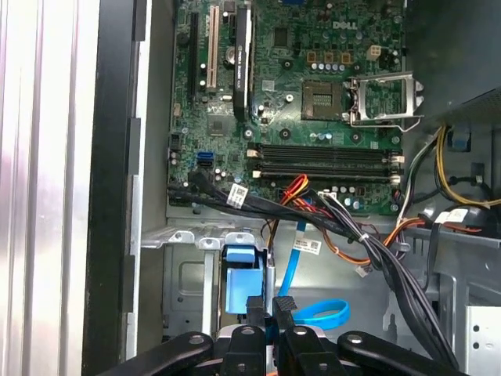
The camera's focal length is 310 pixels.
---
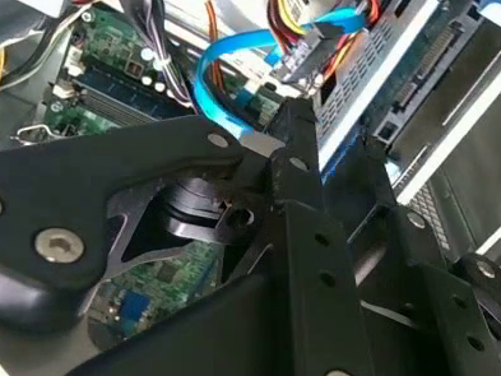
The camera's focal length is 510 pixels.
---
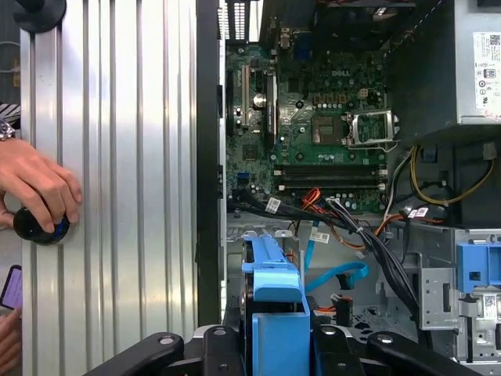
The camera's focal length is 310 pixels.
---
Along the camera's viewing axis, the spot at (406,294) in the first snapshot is 0.23 meters out.
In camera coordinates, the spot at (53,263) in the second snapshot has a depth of 0.07 meters.
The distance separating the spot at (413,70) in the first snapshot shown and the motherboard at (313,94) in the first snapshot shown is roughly 0.11 meters.
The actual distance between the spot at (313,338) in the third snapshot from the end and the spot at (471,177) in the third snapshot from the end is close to 0.32 meters.
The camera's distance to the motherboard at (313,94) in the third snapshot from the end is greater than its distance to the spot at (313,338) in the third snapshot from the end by 0.22 meters.
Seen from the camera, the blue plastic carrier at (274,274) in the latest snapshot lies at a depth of 0.12 meters.
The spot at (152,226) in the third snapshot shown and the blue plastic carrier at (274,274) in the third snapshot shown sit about 0.37 meters from each other.
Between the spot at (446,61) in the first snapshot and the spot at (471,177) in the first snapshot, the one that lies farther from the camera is the spot at (471,177) in the first snapshot.
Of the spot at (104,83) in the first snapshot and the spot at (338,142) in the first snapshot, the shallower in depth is the spot at (104,83) in the first snapshot.
